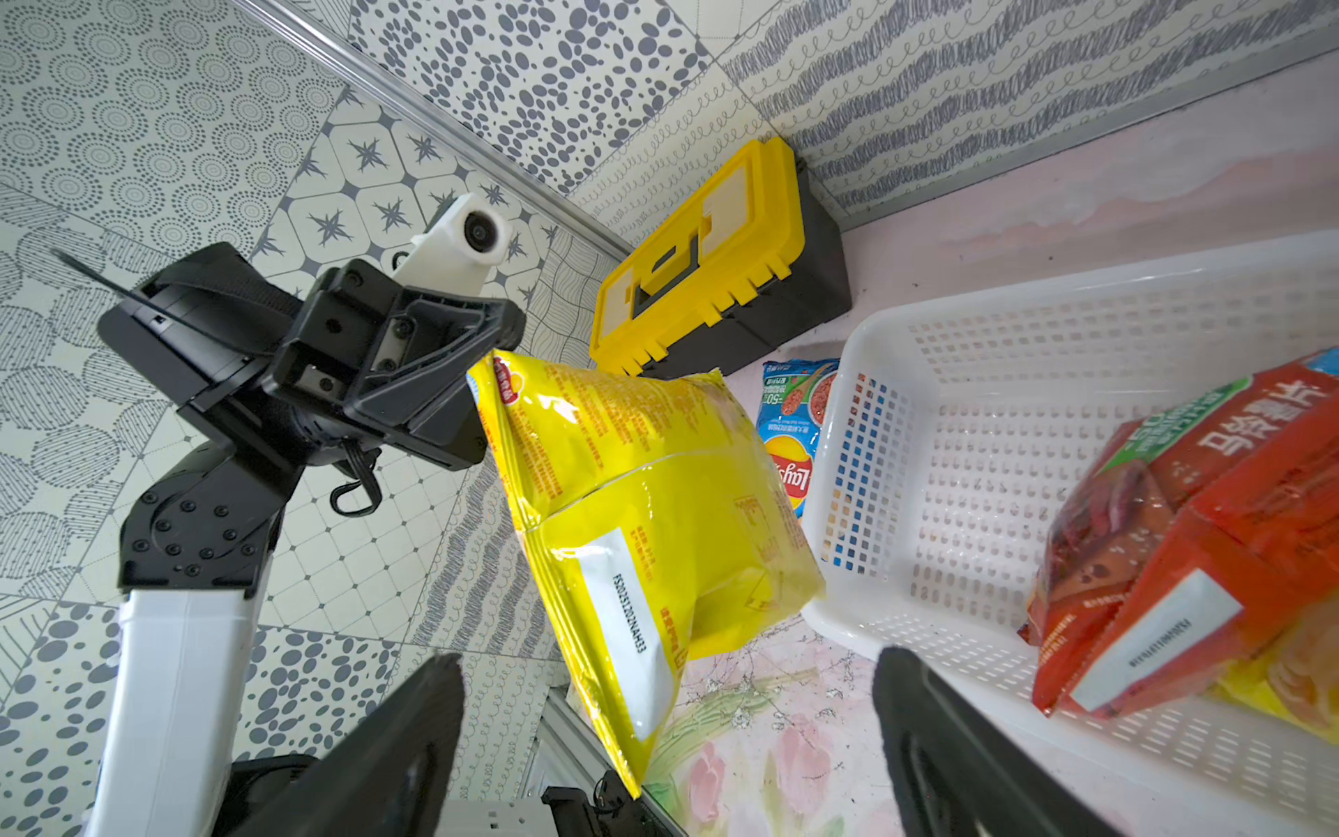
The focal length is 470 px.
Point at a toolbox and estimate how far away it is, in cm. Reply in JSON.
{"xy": [710, 262], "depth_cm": 53.6}
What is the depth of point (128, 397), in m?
0.515
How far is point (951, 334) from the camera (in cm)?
39.7
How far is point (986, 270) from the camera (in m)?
0.471
